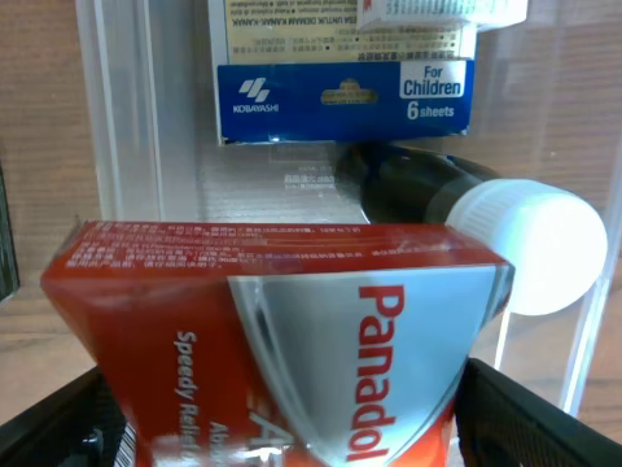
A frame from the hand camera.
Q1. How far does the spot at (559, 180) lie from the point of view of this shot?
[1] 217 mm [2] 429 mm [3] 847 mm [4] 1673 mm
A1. 1

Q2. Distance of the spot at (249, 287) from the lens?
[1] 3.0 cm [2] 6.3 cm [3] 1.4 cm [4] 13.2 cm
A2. 2

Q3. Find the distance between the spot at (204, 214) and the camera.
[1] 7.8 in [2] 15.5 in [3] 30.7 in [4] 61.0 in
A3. 1

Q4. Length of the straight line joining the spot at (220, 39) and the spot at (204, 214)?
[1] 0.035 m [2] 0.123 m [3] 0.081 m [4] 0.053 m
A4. 3

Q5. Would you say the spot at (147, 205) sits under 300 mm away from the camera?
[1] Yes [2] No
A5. 1

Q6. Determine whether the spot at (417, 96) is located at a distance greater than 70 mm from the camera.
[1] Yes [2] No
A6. 1

